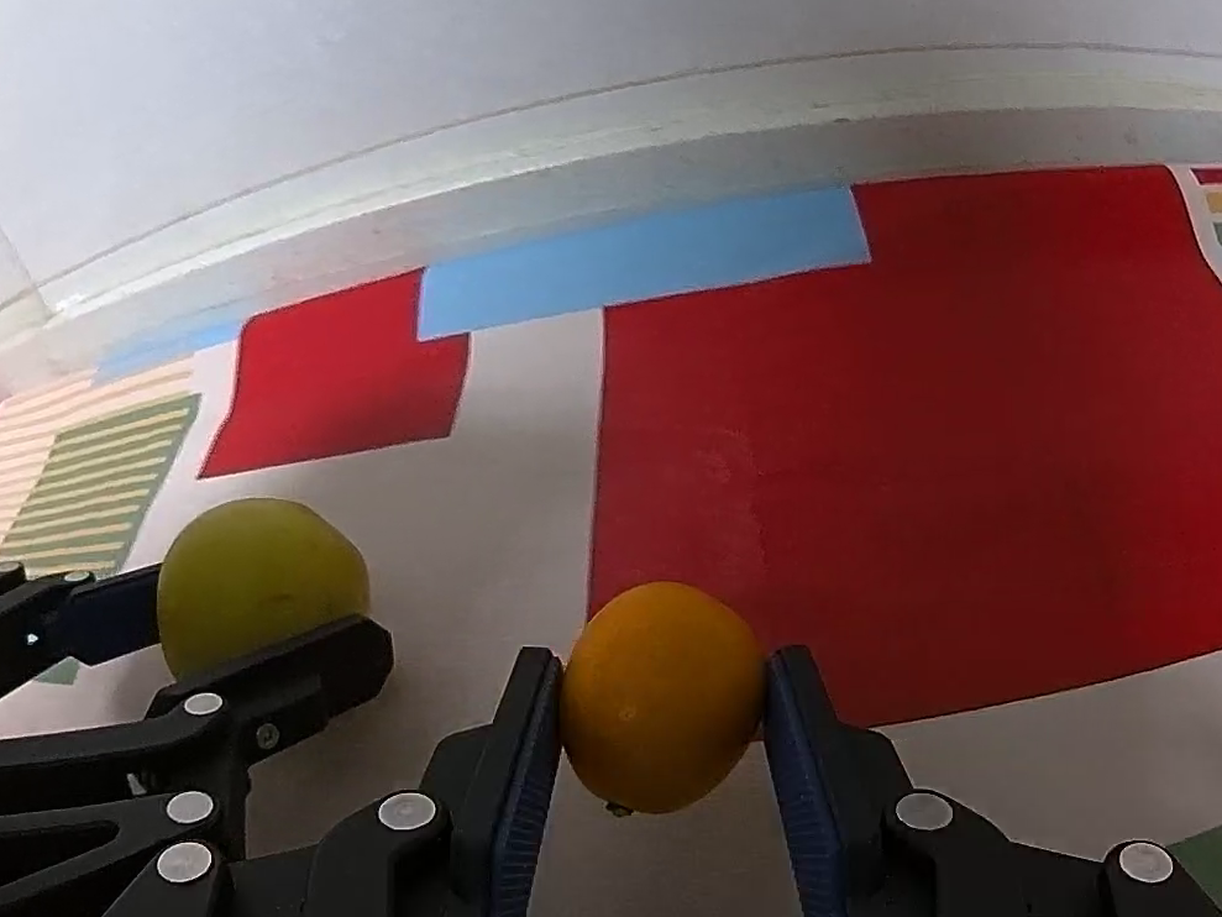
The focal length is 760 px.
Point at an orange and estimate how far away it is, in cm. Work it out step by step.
Position in the image: (664, 695)
Edges: (573, 648), (743, 751)
Size in pixels = sqrt((743 - 573)^2 + (751 - 648)^2) = 199 px
Actual size: about 2.9 cm
Depth = focal length * actual size / size in pixels = 760 * 2.9 / 199 = 11.1 cm
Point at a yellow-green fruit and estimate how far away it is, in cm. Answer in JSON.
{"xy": [256, 577], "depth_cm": 14.5}
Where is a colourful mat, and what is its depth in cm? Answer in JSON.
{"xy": [961, 417], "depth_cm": 18.9}
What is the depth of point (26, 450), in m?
0.29
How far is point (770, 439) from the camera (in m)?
0.20
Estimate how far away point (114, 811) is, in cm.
7.4
